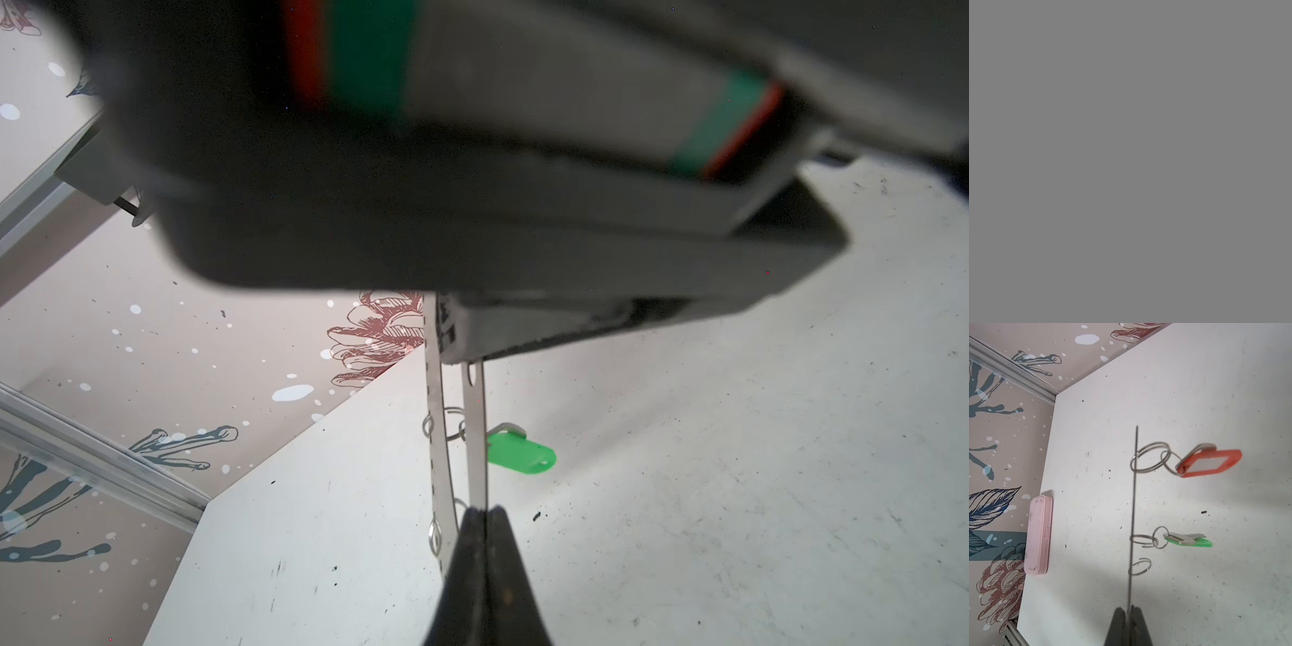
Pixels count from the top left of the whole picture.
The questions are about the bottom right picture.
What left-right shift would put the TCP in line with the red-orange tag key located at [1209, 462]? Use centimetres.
11.9 cm to the right
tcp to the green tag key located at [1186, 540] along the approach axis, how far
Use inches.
7.0 in
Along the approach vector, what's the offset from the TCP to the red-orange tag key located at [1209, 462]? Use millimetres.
219 mm
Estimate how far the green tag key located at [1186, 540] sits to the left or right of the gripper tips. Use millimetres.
88 mm to the right
